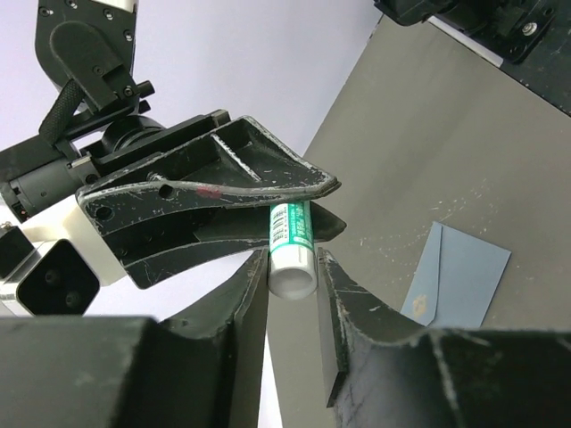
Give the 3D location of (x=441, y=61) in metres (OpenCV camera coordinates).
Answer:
(0.220, -0.222, 0.503)

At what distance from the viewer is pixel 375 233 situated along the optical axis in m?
0.562

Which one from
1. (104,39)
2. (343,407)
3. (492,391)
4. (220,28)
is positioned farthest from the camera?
(220,28)

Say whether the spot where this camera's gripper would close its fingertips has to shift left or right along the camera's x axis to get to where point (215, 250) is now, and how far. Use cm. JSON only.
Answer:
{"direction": "left", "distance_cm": 4.2}

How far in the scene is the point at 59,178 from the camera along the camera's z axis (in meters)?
0.230

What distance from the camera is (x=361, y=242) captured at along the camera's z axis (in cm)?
58.8

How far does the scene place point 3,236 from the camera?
0.547 feet

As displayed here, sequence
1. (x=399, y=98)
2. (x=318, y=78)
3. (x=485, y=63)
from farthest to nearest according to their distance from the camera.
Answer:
(x=318, y=78) > (x=399, y=98) > (x=485, y=63)

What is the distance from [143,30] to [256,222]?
637mm

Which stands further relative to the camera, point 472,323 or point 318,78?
point 318,78

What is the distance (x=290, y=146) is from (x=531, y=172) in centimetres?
60.3

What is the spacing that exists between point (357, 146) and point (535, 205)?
0.345m

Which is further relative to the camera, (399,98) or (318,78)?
(318,78)

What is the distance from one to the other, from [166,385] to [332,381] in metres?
0.056

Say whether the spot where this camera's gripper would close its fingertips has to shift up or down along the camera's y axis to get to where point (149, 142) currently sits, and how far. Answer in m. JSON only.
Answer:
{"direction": "up", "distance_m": 0.059}

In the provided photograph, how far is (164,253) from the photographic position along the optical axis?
18.9 centimetres

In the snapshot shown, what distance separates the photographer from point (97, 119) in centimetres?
24.3

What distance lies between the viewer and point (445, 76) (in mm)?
490

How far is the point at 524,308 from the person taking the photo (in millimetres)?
343

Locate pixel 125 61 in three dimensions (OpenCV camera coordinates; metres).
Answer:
(-0.113, -0.105, 0.236)

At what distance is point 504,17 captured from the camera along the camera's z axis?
0.402 metres

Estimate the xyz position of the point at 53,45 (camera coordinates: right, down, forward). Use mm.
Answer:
(-144, -103, 210)

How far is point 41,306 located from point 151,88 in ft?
0.520

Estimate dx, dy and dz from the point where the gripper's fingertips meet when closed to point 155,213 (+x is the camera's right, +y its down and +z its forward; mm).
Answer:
(-68, -20, 24)

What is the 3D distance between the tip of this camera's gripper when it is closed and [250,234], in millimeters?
38

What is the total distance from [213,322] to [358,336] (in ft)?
0.103

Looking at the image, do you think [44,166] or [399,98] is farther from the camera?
[399,98]
